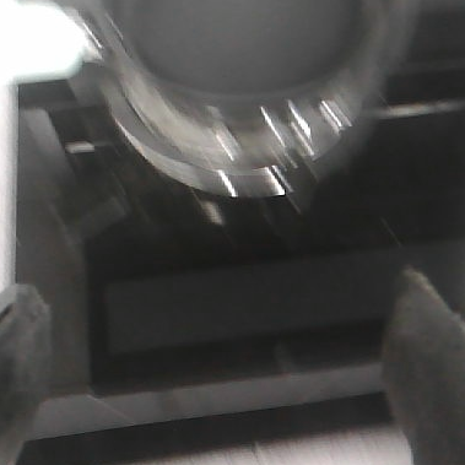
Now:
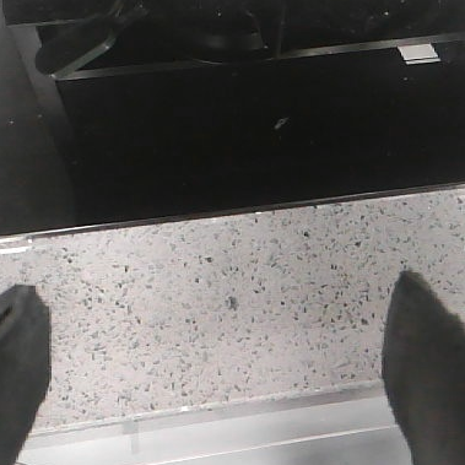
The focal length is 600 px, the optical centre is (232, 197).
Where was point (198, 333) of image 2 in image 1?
out of view
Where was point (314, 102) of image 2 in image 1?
[319, 333]
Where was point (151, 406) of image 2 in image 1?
out of view
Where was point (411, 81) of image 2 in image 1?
hidden
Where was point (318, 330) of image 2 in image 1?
out of view
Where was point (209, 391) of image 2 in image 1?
out of view
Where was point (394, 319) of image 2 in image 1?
on the gripper
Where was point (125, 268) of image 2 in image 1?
out of view
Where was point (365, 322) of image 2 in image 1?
out of view
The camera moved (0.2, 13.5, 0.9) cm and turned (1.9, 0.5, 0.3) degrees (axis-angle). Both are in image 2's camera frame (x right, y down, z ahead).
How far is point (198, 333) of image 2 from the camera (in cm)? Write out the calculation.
Same point in image 1: out of view, so can't triangulate
Estimated depth: about 26.4 cm
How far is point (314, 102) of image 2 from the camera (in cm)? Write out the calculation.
Same point in image 1: (319, 333)
Lens distortion: small
With the camera's turn undone = (319, 333) rotated by (-1.9, -0.5, -0.3) degrees = (315, 353)
Disparity in y = 353 - 102 = 251 px
Pixels from centre = 353 - 197 = 156 px
Depth = (focal length * move down - pixels from centre * move ahead) / disparity = (600 * 13.5 - 156 * 0.9) / 251 = (8100 - 140.4) / 251 = 7959.6 / 251 = 31.7 cm
